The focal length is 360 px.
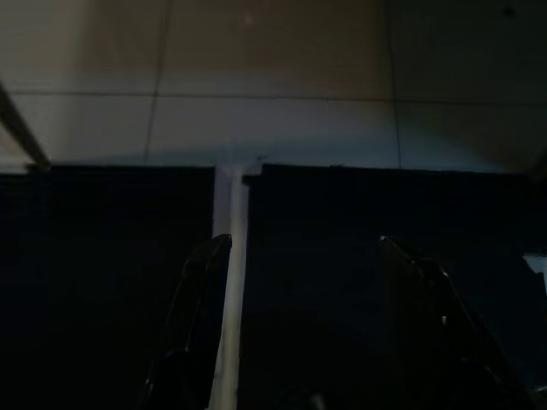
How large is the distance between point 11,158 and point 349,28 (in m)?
0.790

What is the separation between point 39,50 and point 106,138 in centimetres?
29.2

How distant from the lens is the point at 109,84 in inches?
31.02

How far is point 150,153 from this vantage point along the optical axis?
73.0cm

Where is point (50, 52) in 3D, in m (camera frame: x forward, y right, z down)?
(0.814, -0.513, -0.351)

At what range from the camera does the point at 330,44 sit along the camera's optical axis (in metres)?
0.824

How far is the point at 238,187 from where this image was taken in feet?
2.289

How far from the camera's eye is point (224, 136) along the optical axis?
74.7 cm

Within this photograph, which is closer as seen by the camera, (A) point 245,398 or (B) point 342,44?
(A) point 245,398

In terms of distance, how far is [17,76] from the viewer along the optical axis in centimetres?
78.9

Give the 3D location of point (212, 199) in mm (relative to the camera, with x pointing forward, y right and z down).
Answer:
(689, -118, -11)

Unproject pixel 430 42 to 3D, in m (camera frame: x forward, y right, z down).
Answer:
(0.827, 0.368, -0.382)

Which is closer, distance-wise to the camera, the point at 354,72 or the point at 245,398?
the point at 245,398

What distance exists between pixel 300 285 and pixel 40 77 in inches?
28.78

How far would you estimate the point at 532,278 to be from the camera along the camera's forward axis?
2.059 feet

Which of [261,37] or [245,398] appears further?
[261,37]

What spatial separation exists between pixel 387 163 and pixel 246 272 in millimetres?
367

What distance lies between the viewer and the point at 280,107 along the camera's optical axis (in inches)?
30.52

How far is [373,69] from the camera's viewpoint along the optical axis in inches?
31.79

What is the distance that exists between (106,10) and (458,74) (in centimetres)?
84.2

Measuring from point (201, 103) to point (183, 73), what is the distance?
91 millimetres
